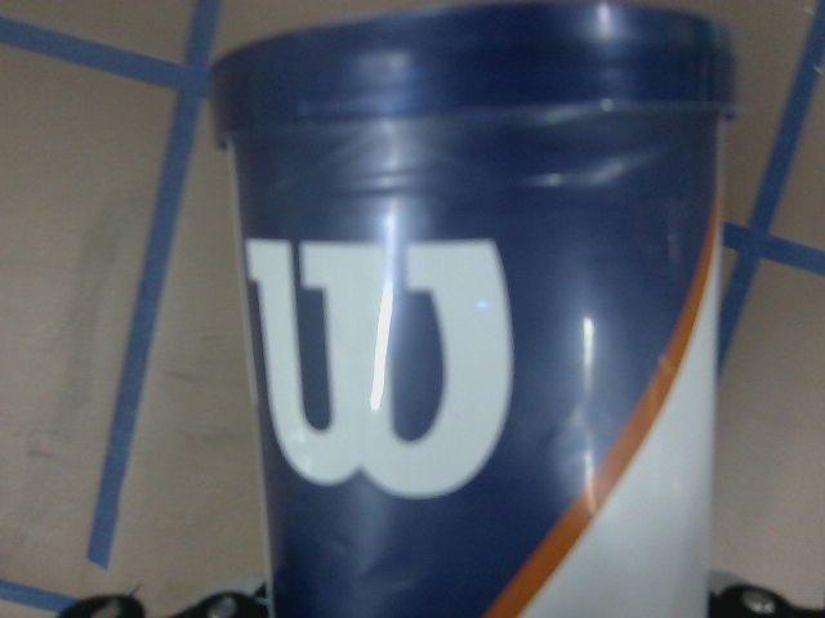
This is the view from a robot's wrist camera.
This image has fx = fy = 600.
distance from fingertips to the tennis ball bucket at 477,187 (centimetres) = 9.8
